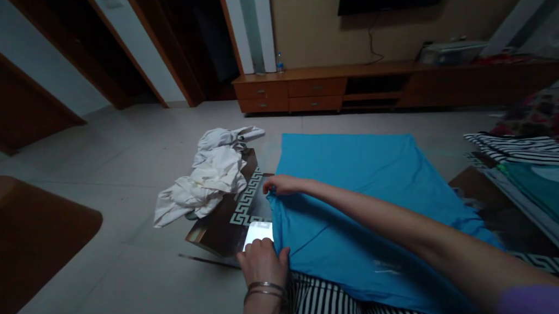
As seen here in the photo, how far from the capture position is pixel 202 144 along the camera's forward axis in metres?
0.613

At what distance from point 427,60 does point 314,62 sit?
88.1cm

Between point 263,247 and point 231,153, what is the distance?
15.39 inches

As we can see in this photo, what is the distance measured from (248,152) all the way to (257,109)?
4.087 feet

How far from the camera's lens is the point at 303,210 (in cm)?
44.6

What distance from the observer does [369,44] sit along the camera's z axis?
1541 millimetres

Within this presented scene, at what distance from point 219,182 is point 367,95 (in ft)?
5.620

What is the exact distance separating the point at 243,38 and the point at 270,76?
1.532 feet

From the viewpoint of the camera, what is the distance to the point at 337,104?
173.1 centimetres

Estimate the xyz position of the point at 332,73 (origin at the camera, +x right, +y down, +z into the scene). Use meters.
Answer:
(0.506, -1.068, 1.659)

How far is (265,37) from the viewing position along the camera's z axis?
1.521 metres

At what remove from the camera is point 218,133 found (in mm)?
636

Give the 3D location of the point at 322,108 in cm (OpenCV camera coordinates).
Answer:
(44.5, -66.5, 180.1)

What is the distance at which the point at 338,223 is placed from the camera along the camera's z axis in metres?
0.411

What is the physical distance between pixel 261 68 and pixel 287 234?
198.2 centimetres

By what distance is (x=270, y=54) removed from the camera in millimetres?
1648

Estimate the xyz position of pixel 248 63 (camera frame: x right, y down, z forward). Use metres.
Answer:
(-0.315, -1.260, 1.715)

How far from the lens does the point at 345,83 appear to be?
60.94 inches
